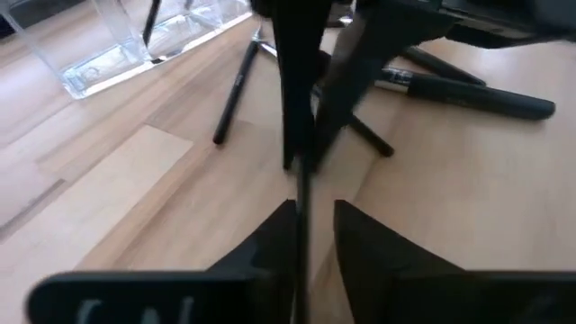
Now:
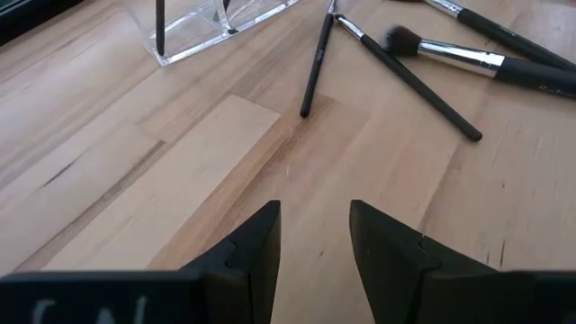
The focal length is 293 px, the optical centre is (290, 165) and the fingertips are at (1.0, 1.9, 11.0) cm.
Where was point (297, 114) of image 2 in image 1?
[211, 142]
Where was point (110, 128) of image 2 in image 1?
[2, 169]
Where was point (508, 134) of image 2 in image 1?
[420, 147]
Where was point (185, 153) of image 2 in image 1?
[86, 191]
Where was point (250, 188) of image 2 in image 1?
[150, 224]
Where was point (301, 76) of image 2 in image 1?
[220, 102]
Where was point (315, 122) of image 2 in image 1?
[229, 149]
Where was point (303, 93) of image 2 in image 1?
[218, 119]
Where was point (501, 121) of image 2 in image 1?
[413, 134]
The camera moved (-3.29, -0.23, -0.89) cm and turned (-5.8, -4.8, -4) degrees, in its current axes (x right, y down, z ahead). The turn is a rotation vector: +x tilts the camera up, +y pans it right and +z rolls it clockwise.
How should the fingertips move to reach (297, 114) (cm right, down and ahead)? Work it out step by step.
Match in image 1: (211, 142)
Lens distortion: small
With the camera's turn undone = (211, 142) rotated by (5.8, 4.8, 4) degrees = (239, 108)
Parallax in x = 239 - 297 = -58 px
Pixels from centre = 239 - 290 = -51 px
Depth = (focal length * move right - pixels from centre * move ahead) / parallax = (293 * (-3.29) - (-51) * (-0.89)) / (-58) = (-963.97 - 45.39) / (-58) = -1009.36 / (-58) = 17.4 cm
Right of the camera = (x - centre x) * depth / focal length = (297 - 290) * 17.4 / 293 = 0.4 cm
Down from the camera = (y - centre y) * depth / focal length = (114 - 165) * 17.4 / 293 = -3.0 cm
Offset = (right, down, depth) - fingertips = (0.4, -3.0, 17.4) - (1.0, 1.9, 11.0) = (-0.6, -4.9, 6.4) cm
Between the fingers? no
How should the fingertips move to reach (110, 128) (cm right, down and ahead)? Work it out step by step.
Match in image 1: (2, 169)
Lens distortion: small
With the camera's turn undone = (2, 169) rotated by (5.8, 4.8, 4) degrees = (46, 122)
Parallax in x = 46 - 110 = -64 px
Pixels from centre = 46 - 290 = -244 px
Depth = (focal length * move right - pixels from centre * move ahead) / parallax = (293 * (-3.29) - (-244) * (-0.89)) / (-64) = (-963.97 - 217.16) / (-64) = -1181.13 / (-64) = 18.5 cm
Right of the camera: about -11.6 cm
Down from the camera: about -2.3 cm
Offset = (right, down, depth) - fingertips = (-11.6, -2.3, 18.5) - (1.0, 1.9, 11.0) = (-12.6, -4.2, 7.5) cm
Between the fingers? no
